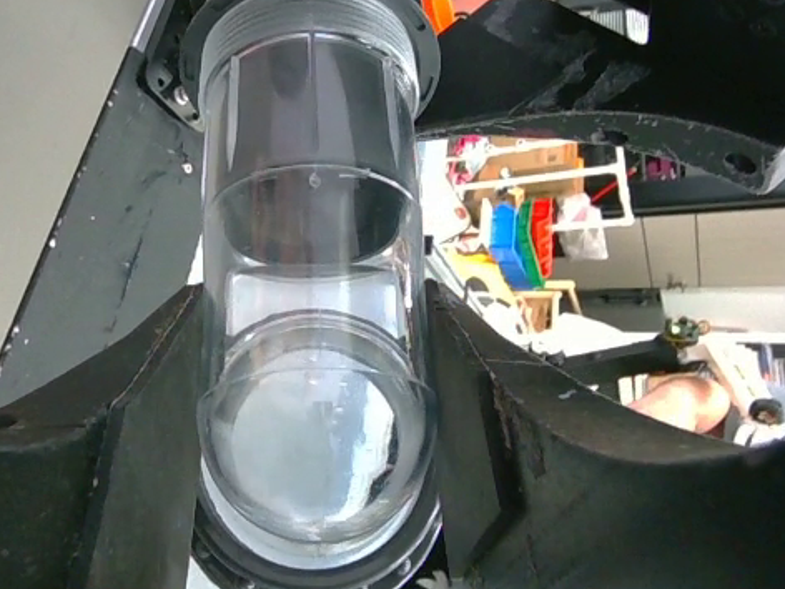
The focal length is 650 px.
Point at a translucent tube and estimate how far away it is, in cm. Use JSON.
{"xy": [315, 410], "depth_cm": 11.2}
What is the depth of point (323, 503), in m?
0.111
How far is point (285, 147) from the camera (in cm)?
14.2
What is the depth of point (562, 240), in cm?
415.3
